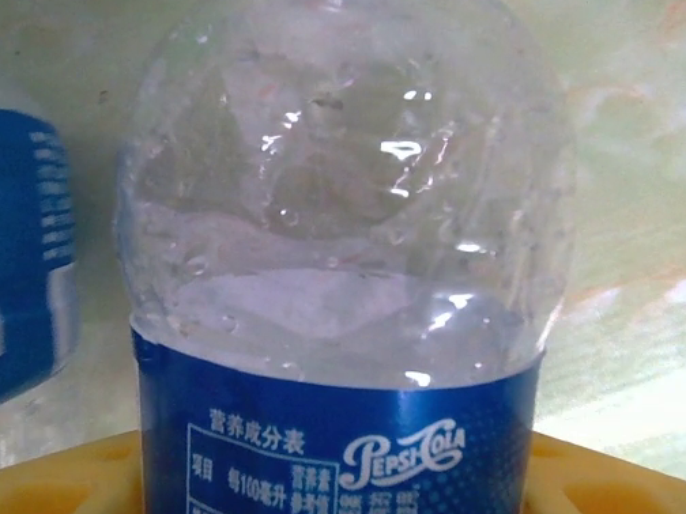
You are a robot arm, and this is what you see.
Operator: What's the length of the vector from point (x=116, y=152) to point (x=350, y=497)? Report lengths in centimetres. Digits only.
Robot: 9.0
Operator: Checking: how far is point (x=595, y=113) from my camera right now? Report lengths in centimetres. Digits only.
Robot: 10.6
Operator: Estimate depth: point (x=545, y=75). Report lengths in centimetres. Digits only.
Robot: 10.5
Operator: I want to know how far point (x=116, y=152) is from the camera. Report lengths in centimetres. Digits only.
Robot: 11.4
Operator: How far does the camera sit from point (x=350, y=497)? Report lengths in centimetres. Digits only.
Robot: 5.6
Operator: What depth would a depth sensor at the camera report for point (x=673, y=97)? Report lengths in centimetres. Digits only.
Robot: 10.5
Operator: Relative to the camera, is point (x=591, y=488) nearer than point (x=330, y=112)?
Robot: yes
